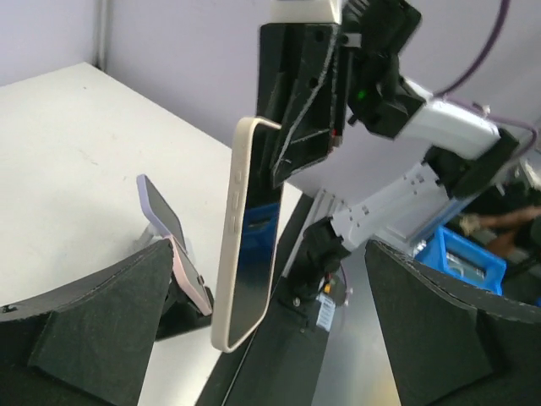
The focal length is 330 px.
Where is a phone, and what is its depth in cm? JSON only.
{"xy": [252, 211], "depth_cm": 21.0}
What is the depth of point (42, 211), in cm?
56.6
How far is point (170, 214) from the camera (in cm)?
53.8
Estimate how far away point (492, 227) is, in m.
2.071
